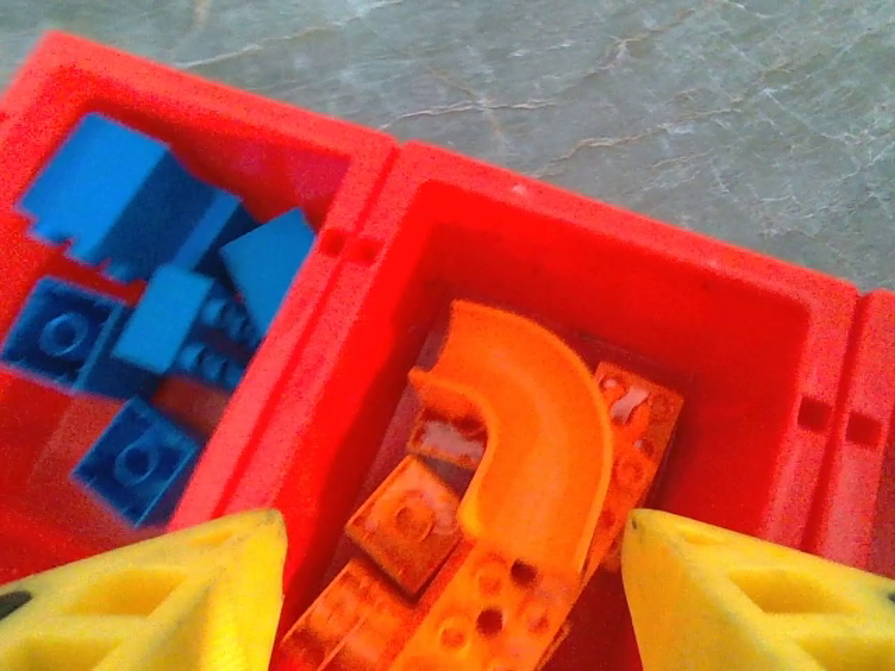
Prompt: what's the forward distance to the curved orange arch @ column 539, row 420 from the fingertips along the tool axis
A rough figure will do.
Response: About 5 centimetres

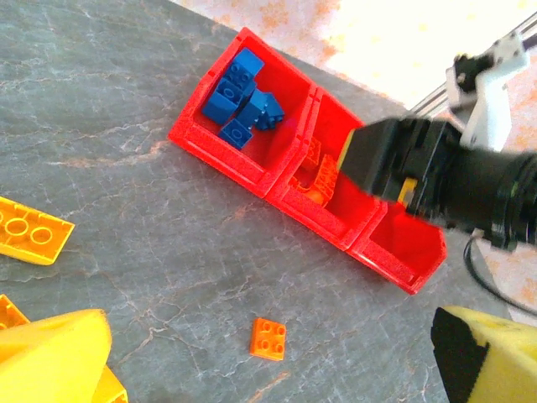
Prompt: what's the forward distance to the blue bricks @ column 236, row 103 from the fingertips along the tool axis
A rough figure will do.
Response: About 33 centimetres

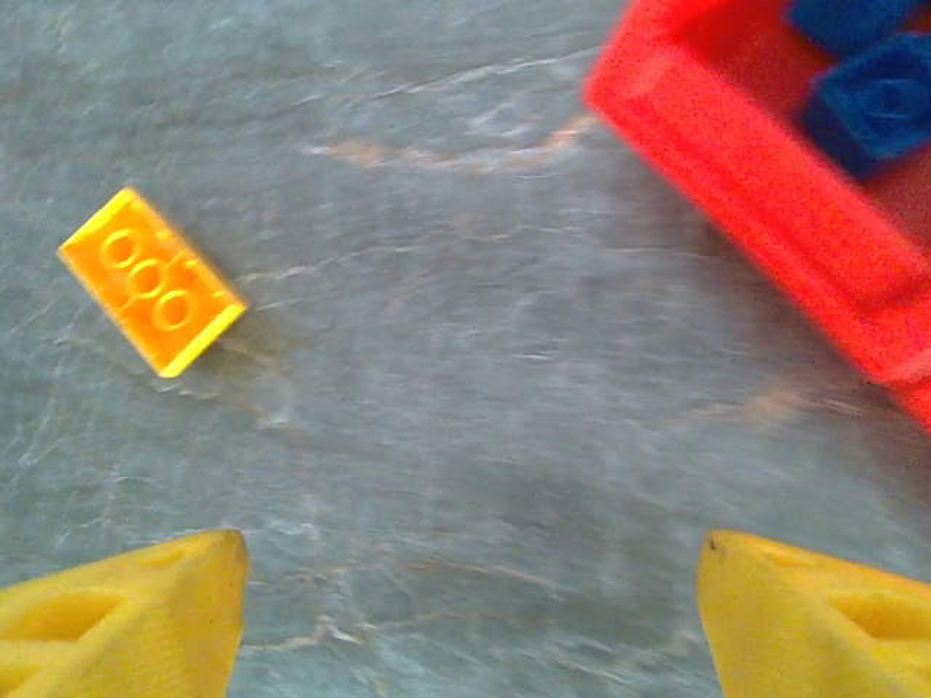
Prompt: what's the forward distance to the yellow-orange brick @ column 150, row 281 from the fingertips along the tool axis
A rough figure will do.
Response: About 11 centimetres

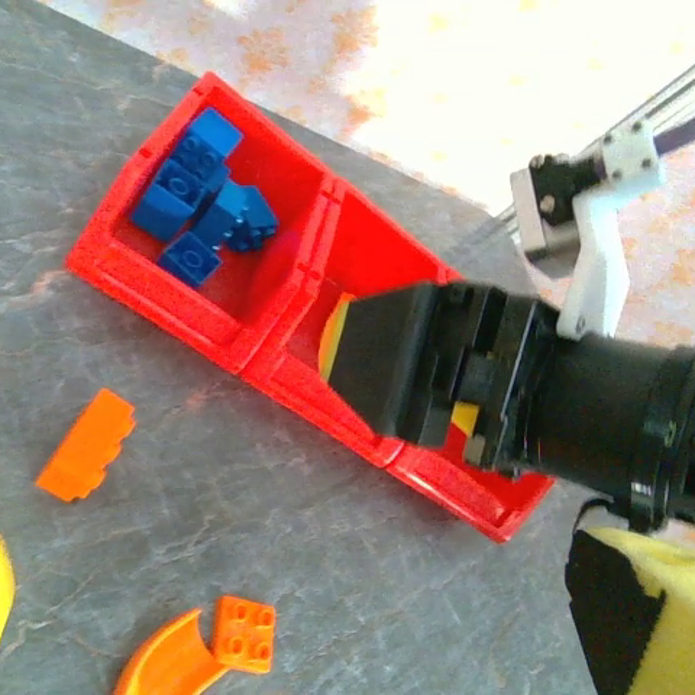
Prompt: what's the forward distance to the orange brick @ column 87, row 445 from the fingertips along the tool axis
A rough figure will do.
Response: About 15 centimetres

